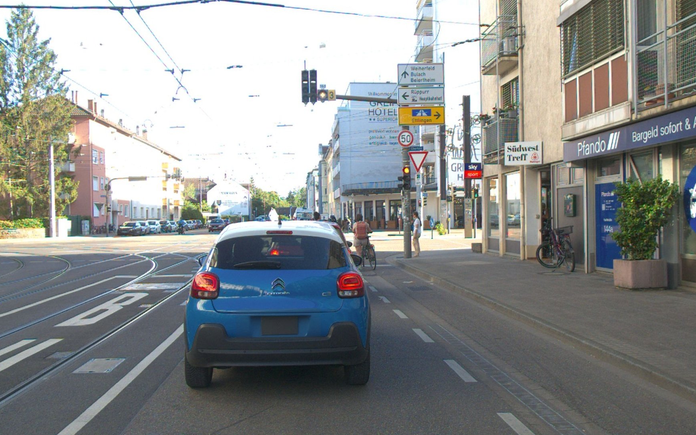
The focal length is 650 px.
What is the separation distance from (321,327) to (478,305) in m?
6.37

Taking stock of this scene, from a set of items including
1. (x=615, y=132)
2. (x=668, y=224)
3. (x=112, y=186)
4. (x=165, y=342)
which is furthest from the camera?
(x=112, y=186)

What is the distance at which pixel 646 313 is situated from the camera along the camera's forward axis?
8926 millimetres

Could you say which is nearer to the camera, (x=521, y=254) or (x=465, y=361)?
(x=465, y=361)

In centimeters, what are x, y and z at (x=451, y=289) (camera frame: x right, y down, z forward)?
(224, 148, 1396)

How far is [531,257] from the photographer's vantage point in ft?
62.0

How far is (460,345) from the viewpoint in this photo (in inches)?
318

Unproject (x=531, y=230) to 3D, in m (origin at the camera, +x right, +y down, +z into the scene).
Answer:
(5.35, 0.35, 18.89)

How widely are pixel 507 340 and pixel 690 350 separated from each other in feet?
7.06

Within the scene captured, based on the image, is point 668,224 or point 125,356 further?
point 668,224

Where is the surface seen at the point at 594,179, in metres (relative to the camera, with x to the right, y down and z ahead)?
(5.63, -0.83, 14.75)

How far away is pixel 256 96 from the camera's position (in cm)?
2323

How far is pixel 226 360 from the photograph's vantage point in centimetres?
542

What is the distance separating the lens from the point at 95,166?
6992 centimetres

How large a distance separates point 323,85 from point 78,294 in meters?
12.6

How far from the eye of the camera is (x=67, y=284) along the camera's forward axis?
50.5ft

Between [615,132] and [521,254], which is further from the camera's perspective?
[521,254]

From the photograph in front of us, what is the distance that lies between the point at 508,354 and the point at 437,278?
321 inches

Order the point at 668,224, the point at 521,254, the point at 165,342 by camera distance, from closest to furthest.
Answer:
the point at 165,342
the point at 668,224
the point at 521,254

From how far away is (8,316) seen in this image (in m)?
10.4

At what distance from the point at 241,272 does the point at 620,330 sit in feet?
16.1

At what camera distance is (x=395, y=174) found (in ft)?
244

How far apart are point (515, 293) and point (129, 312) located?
681 centimetres
